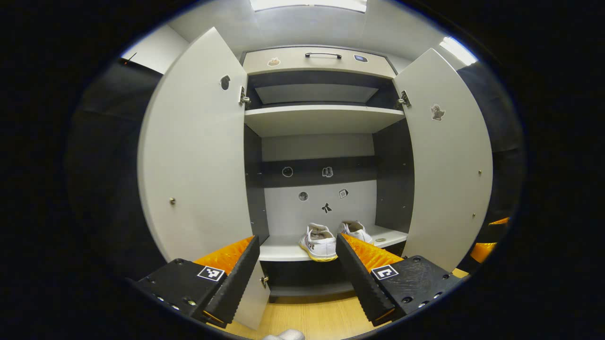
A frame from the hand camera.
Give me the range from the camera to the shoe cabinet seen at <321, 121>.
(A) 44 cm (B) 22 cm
A
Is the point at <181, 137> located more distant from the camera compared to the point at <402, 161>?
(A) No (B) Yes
A
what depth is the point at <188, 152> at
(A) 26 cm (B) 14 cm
B
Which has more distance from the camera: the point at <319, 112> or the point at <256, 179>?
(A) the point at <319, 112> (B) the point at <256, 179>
B
